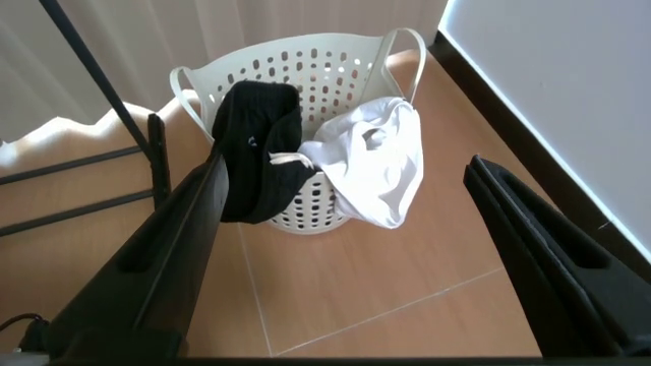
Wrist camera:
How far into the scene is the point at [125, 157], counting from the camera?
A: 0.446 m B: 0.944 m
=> B: 0.944 m
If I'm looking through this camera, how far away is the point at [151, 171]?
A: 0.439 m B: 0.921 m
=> B: 0.921 m
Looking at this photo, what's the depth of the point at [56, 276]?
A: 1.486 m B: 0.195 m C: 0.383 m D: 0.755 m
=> D: 0.755 m
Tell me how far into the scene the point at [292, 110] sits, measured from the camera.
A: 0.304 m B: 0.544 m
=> B: 0.544 m
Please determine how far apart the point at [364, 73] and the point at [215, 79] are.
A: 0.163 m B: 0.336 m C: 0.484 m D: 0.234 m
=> B: 0.336 m
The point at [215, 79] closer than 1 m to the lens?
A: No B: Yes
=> B: Yes
